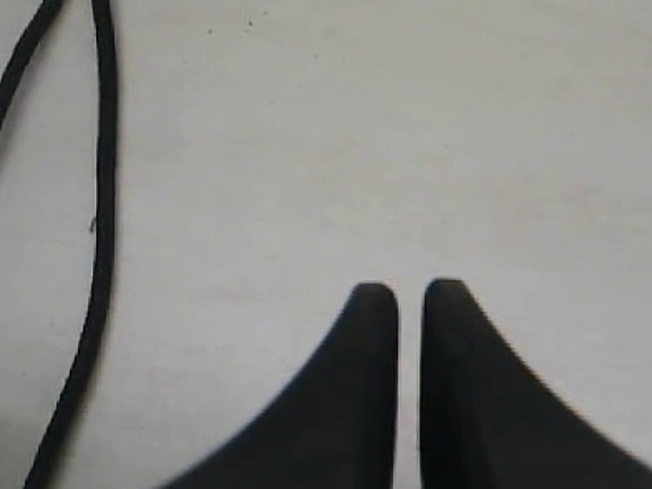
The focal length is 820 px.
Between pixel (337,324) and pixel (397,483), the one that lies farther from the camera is pixel (397,483).
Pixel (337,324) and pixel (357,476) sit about 35 mm from each other.
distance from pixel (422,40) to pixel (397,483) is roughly 162 mm
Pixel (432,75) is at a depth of 309 mm.
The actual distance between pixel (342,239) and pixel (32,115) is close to 128 mm.
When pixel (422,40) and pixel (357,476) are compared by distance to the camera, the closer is pixel (357,476).
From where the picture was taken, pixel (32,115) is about 317 mm away.
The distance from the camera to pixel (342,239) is 295 mm.
